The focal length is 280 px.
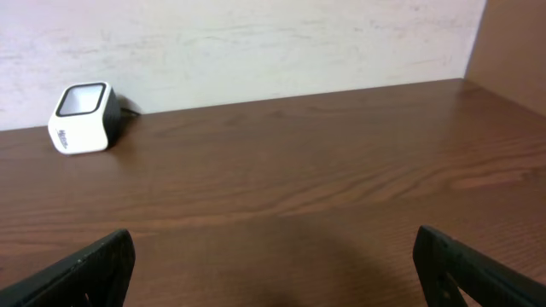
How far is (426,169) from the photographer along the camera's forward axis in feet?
1.238

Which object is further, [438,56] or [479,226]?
[438,56]

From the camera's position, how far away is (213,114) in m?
0.565

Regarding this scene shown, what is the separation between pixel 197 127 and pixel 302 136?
0.656 feet

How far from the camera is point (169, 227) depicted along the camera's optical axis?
0.323 meters

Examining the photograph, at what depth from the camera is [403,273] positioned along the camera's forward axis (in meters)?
0.256

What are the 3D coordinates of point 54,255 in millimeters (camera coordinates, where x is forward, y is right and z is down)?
(300, -237, 113)

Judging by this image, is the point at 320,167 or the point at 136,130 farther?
the point at 136,130

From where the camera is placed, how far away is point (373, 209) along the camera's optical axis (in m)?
0.325

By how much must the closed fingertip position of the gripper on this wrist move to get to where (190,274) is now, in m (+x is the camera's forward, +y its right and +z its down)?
(0.176, -0.078, 0.085)

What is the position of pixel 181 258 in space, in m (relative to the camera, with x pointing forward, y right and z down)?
(0.286, -0.093, 0.111)

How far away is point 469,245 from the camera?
27.6 centimetres

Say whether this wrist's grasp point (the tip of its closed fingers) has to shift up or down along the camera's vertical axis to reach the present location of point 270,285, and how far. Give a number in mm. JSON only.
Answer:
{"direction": "down", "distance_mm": 88}

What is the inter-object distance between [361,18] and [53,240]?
0.604m

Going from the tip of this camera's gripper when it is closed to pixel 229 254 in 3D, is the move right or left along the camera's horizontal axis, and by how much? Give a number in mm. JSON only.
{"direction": "left", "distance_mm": 43}

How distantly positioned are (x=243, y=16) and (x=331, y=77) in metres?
0.218

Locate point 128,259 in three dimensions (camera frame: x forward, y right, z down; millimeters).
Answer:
(90, -47, 35)

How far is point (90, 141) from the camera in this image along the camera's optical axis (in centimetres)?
45.7

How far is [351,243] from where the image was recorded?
287mm

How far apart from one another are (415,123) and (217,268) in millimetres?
406

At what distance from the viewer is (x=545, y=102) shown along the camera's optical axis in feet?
1.541

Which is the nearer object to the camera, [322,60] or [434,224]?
[434,224]

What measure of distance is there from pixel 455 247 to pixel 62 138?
0.542 metres

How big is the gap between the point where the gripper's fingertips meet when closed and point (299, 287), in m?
0.182

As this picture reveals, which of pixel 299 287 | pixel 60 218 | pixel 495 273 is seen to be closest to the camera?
pixel 495 273

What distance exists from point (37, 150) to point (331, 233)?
0.529 meters

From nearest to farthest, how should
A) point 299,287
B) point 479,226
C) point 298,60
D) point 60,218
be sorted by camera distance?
point 299,287
point 479,226
point 60,218
point 298,60
